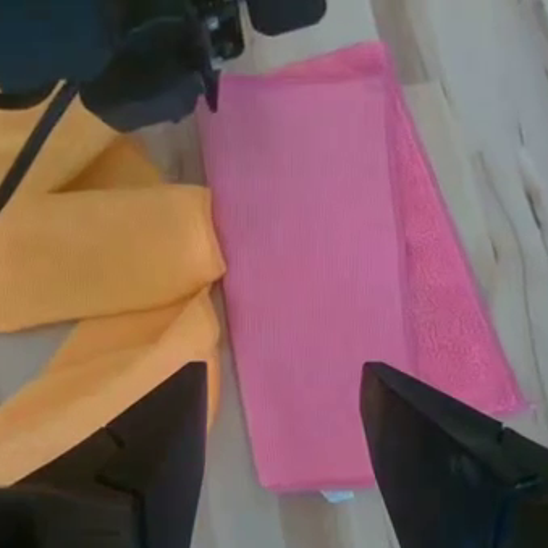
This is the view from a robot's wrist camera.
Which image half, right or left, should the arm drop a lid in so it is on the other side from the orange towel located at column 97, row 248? Right
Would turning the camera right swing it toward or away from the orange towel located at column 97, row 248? Away from
